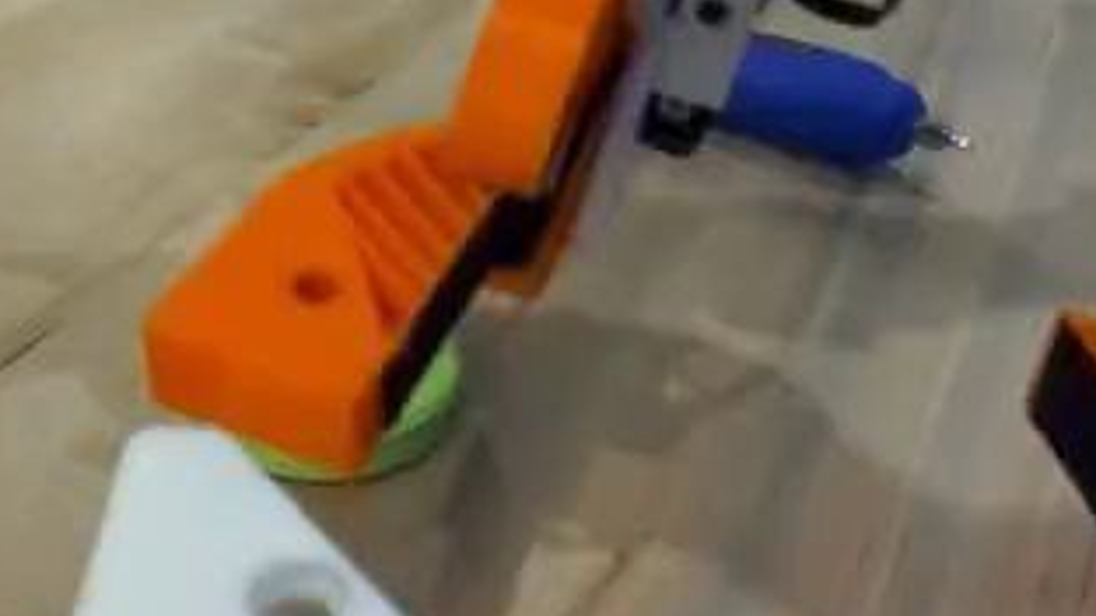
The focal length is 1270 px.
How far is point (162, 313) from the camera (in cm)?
20.2
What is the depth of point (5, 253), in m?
0.476
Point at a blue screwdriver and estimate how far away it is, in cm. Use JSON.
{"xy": [817, 96], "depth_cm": 55.2}
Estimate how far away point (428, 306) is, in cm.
20.9
